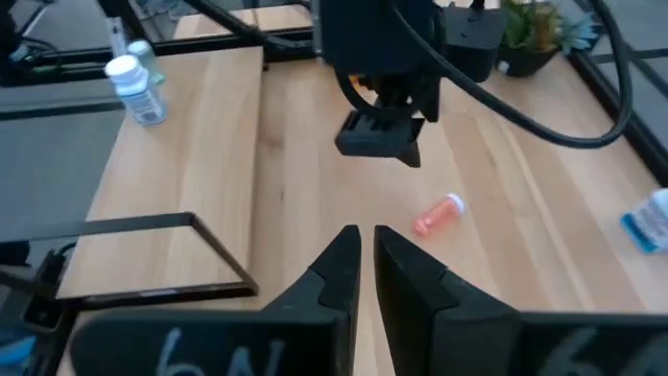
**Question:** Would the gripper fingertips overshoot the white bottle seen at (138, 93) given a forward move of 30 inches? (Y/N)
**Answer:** Y

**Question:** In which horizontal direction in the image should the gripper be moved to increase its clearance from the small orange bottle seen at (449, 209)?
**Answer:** Left

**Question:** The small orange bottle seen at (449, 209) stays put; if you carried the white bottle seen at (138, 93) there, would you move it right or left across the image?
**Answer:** Right

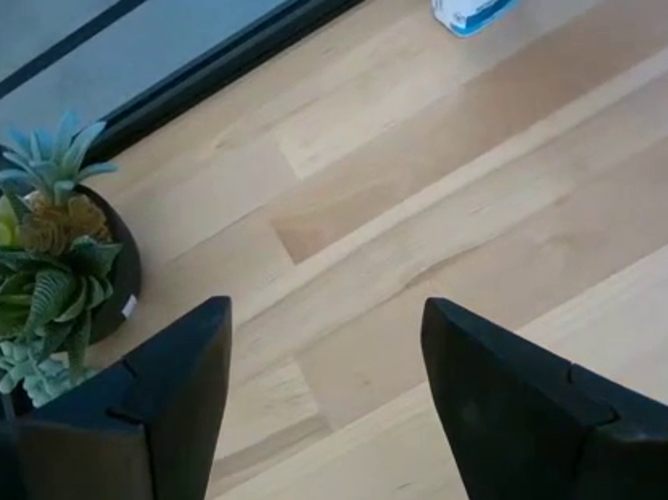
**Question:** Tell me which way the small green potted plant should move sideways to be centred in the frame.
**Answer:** Right

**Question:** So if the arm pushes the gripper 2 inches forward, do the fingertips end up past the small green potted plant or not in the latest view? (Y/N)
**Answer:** N

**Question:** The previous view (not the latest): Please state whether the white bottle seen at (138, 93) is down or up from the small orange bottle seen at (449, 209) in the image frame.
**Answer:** Up

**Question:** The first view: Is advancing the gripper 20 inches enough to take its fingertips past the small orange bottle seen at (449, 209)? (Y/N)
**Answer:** Y

